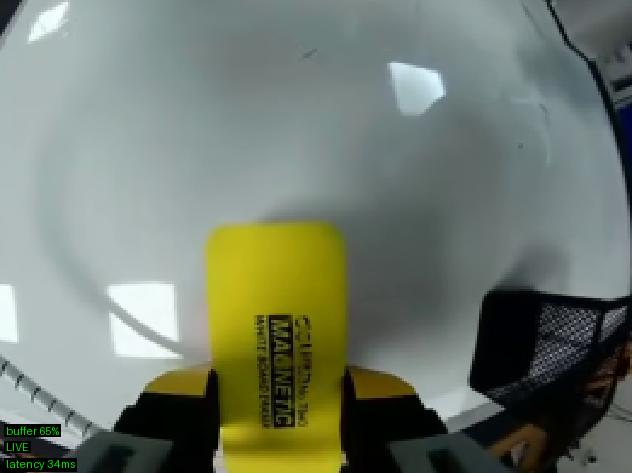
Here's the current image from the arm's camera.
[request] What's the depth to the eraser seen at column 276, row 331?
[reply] 3.6 inches
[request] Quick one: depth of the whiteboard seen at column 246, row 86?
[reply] 6.1 inches
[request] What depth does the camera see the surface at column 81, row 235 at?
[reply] 5.1 inches
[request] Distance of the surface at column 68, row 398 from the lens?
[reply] 4.6 inches
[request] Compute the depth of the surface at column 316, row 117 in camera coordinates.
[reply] 6.3 inches
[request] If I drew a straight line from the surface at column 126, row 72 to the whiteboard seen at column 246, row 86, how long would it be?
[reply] 3.5 inches
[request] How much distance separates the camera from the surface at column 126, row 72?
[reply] 5.5 inches
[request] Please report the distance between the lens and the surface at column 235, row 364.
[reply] 3.5 inches
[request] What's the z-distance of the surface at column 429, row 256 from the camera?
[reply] 6.6 inches
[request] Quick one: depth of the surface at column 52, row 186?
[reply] 5.0 inches
